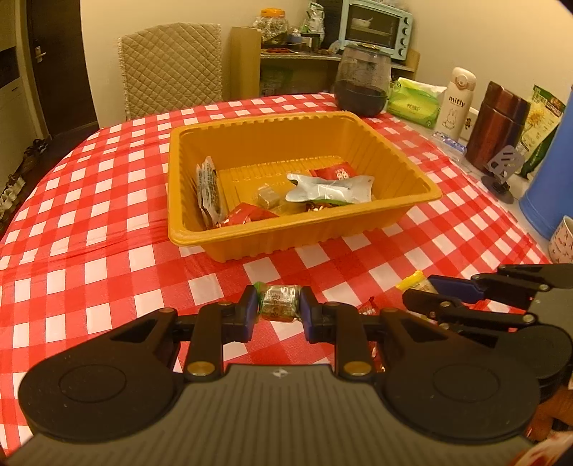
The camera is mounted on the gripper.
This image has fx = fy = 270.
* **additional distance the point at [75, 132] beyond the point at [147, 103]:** 1.210 meters
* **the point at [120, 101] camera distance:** 1.059 meters
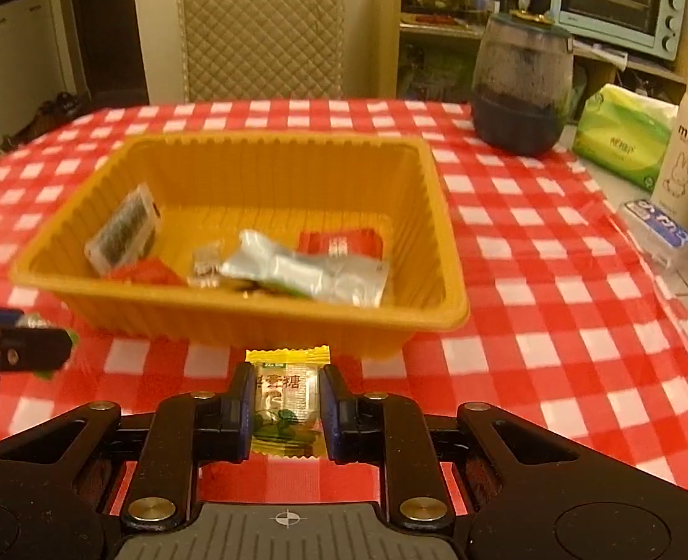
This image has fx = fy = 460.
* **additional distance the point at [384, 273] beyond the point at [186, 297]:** 0.082 meters
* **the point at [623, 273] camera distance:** 0.358 meters
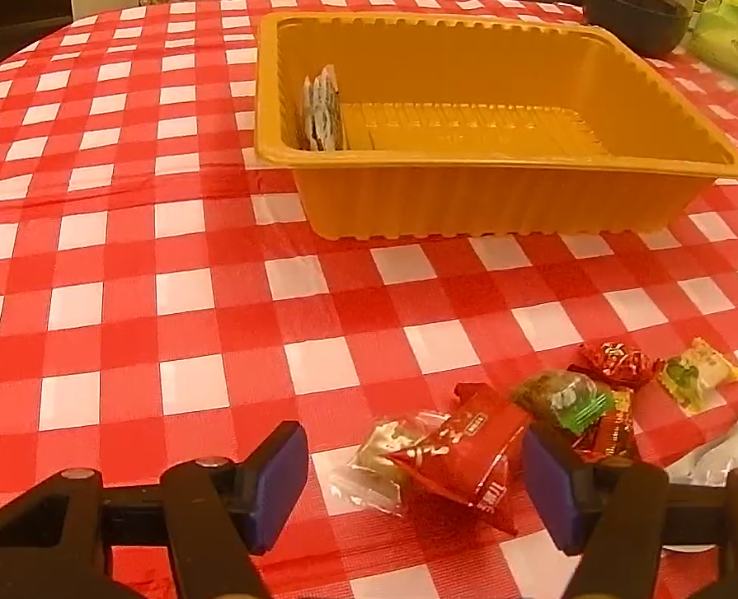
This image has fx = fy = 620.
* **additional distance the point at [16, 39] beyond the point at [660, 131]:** 2.045 meters
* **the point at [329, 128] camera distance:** 0.322 meters
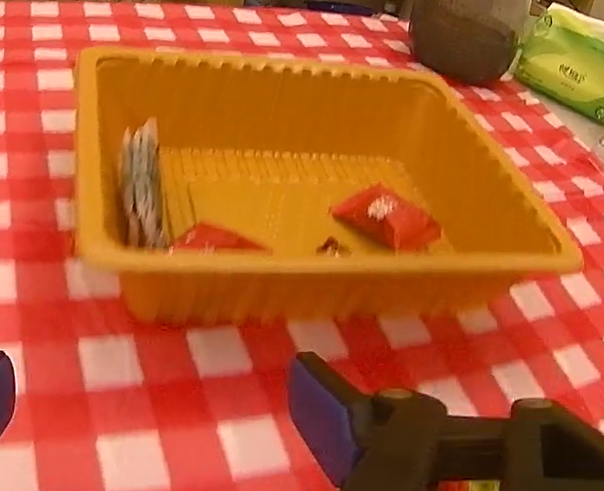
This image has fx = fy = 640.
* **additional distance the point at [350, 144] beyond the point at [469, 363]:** 0.123 meters
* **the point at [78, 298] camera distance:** 0.315 meters
